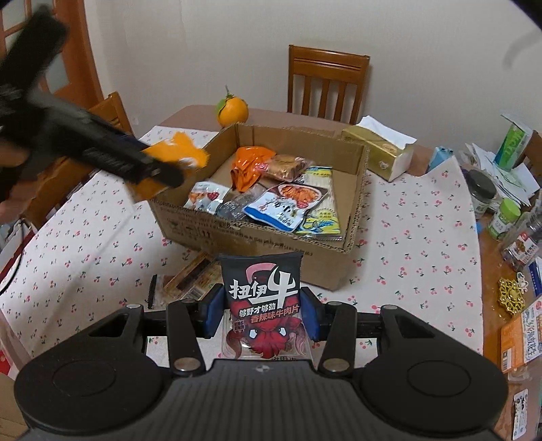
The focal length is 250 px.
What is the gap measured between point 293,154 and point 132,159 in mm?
368

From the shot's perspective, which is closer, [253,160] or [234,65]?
[253,160]

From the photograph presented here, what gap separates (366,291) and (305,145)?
0.908 feet

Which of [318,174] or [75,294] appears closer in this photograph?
[75,294]

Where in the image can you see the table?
(423,217)

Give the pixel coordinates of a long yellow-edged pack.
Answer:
(322,207)

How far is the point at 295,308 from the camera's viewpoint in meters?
0.131

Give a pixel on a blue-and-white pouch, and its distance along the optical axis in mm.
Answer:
[274,211], 328 mm

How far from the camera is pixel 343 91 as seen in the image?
103.4 cm

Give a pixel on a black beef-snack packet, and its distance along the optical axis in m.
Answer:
[262,299], 0.131 m

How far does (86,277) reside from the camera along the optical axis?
12.15 inches

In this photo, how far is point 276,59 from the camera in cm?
108.1

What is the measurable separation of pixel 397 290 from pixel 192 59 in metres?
1.557

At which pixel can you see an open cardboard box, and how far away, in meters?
[271, 244], 0.268 meters

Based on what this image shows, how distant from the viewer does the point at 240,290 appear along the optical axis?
0.435 feet

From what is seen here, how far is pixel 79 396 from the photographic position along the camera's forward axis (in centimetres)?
3.5

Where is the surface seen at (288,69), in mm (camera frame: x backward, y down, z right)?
(-1047, -797, 131)

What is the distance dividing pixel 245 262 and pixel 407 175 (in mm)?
466

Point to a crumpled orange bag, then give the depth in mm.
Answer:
(249, 163), 418 mm

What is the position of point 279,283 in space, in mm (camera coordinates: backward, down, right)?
(-137, 28, 10)

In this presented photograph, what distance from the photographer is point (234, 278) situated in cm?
13.6

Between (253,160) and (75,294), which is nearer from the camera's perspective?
(75,294)

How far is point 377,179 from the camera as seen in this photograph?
0.443m
